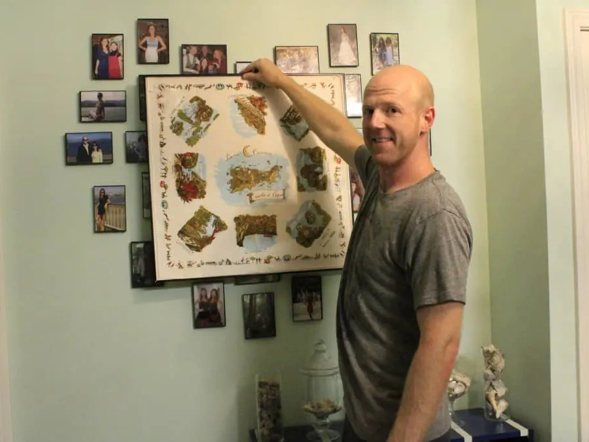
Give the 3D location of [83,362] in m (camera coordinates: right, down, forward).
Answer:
(-0.70, 0.47, 1.68)

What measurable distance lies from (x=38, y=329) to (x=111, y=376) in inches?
11.1

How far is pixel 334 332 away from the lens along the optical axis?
1806 mm

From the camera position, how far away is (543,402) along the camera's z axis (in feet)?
5.34

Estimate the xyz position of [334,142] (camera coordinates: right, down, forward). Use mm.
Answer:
(128, -252, 1623)

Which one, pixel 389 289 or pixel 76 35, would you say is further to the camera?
pixel 76 35

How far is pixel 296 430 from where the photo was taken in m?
1.73

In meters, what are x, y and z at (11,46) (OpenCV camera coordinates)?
(-0.92, -0.57, 1.66)

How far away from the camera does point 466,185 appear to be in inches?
74.4

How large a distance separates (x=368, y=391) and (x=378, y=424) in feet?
0.26

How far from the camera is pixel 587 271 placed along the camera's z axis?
1.62m

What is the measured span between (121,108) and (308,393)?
3.75ft

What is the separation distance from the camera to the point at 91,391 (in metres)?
1.68

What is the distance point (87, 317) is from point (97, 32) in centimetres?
95

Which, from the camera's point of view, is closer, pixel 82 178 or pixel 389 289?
pixel 389 289

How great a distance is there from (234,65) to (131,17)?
0.37 metres

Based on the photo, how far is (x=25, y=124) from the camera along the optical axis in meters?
1.66

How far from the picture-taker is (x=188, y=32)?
5.68 feet

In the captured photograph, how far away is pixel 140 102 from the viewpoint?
5.54 ft

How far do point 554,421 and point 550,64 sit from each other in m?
1.13

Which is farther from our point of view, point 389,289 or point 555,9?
point 555,9
